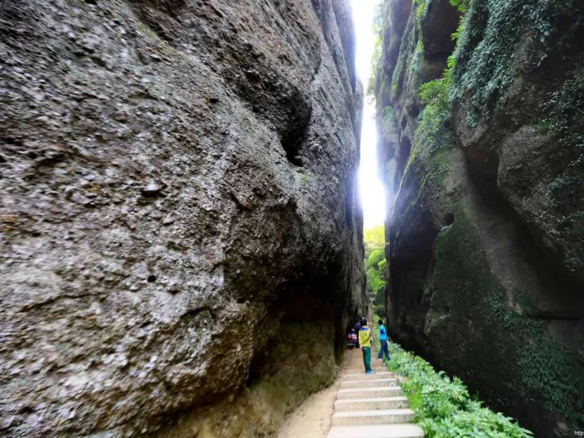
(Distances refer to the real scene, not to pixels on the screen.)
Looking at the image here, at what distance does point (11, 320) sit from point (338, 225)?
7024 millimetres

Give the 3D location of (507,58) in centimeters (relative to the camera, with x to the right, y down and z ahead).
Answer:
(564, -420, 743)

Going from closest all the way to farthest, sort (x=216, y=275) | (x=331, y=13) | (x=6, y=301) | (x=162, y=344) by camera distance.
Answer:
1. (x=6, y=301)
2. (x=162, y=344)
3. (x=216, y=275)
4. (x=331, y=13)

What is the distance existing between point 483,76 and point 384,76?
56.2ft

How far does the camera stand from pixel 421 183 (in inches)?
486

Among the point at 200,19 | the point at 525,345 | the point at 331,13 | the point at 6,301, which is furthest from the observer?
the point at 331,13

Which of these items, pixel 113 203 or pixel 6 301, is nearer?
pixel 6 301

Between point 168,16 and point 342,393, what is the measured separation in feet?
25.7

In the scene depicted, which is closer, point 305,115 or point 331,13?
point 305,115

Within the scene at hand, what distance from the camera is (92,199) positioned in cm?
290

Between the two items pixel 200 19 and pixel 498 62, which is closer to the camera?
pixel 200 19

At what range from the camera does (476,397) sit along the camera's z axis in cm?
761

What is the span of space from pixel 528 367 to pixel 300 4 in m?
11.4

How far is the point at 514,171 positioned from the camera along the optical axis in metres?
7.32

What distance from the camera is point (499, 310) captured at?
7.85m

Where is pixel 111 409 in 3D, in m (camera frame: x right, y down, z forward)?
(-1.52, 1.61, 2.52)

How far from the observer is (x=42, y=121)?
281cm

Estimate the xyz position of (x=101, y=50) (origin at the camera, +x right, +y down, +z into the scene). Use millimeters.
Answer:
(-2165, -1915, 3413)

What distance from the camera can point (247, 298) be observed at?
4429 mm

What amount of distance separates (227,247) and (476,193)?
9.18 meters

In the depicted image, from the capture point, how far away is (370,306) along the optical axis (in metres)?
28.2

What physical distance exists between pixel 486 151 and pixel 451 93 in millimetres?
3027

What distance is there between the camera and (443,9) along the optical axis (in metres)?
12.6
